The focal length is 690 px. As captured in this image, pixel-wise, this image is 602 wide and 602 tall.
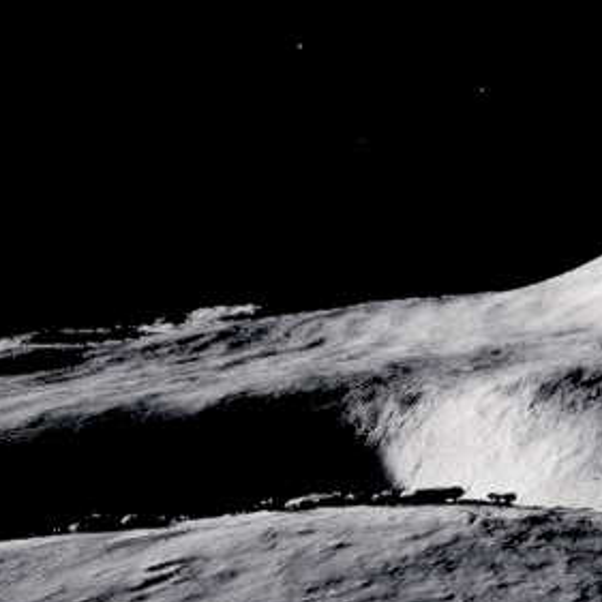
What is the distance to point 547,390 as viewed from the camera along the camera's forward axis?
8167 centimetres

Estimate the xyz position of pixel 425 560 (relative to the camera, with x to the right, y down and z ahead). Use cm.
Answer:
(272, 577, 1448)

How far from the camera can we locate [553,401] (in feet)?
259

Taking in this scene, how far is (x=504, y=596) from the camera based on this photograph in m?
12.3

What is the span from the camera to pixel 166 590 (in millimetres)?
13324

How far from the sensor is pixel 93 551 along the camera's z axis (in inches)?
655

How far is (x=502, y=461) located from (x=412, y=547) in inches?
2456

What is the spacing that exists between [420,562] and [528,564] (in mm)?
2171

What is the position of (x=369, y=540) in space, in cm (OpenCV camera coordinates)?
(166, 592, 1601)

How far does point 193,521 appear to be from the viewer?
68.1ft

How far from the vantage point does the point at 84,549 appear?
55.5ft

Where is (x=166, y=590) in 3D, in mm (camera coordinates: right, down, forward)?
(-2835, 6144, 13324)

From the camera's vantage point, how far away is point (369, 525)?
17.3 metres

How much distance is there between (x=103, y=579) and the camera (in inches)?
564
